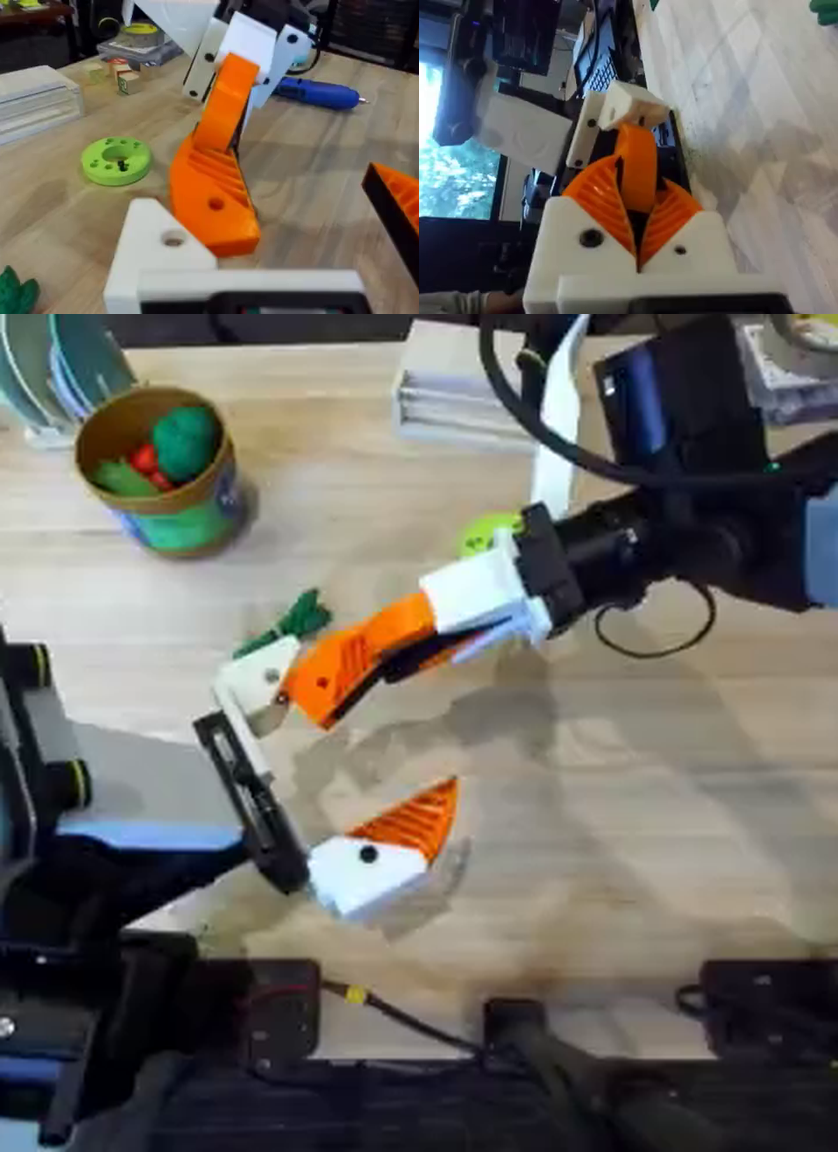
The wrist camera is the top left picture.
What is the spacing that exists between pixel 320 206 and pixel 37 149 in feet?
1.296

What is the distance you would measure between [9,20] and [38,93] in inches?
40.86

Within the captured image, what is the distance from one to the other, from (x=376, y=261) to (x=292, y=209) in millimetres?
106

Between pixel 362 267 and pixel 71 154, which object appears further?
pixel 71 154

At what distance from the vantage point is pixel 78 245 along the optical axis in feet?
1.082

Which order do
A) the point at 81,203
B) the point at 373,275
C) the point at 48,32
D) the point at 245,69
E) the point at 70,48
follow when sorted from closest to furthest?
1. the point at 245,69
2. the point at 373,275
3. the point at 81,203
4. the point at 70,48
5. the point at 48,32

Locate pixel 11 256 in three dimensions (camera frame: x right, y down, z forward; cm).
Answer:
(-19.3, 9.8, 31.4)

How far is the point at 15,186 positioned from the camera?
39.0 centimetres

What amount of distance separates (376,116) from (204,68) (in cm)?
47.9

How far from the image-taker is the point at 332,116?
1.965ft

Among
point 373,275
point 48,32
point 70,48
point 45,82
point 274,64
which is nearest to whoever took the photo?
point 274,64

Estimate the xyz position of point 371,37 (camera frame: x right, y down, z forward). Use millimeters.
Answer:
(812, -597, 1579)

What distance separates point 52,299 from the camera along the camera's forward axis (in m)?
0.284

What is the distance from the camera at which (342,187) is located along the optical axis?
17.12 inches

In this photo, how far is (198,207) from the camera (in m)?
0.136

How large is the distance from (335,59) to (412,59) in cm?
101.2

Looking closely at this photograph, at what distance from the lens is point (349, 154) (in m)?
0.501

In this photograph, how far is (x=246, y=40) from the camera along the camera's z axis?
0.191 m

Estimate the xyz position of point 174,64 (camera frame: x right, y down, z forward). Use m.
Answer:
(-0.081, -0.215, 0.739)

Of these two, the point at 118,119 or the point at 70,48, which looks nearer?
the point at 118,119

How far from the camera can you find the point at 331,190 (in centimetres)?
42.8

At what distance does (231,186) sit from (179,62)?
652mm

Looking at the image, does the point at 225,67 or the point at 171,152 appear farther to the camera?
the point at 171,152
